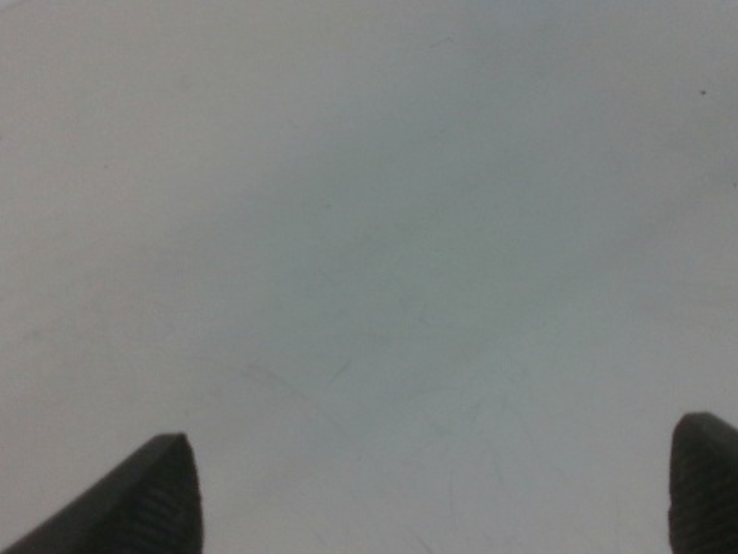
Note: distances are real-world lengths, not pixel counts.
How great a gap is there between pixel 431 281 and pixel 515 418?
3.38 inches

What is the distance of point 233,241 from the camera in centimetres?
42.8

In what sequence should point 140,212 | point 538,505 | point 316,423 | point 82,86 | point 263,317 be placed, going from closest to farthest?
point 538,505 < point 316,423 < point 263,317 < point 140,212 < point 82,86

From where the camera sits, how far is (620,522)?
31.1 centimetres

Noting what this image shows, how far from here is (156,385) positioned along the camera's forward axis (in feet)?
1.25

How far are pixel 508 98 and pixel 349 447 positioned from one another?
234 mm

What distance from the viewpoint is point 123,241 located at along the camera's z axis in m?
0.44

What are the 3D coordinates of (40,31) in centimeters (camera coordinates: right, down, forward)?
(-23.1, -17.3, 56.5)

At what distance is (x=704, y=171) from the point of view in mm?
407

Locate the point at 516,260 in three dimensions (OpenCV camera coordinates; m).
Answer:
(0.076, -0.008, 0.393)

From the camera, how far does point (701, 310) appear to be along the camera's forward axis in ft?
1.19

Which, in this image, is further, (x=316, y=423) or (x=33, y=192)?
(x=33, y=192)

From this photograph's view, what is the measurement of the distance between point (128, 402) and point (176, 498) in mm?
286

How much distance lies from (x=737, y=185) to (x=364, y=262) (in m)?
0.20

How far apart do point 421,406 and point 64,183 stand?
0.858ft

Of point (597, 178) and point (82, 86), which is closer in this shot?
point (597, 178)

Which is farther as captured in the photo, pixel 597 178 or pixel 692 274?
pixel 597 178

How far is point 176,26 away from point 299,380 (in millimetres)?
302

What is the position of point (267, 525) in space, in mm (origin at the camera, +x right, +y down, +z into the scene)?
(-43, 106, 333)

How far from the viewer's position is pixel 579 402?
34.3 cm

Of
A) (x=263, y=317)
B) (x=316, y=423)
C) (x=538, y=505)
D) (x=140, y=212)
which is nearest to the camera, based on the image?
(x=538, y=505)

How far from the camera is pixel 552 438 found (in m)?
0.34

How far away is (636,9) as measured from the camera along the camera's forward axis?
49.0 cm
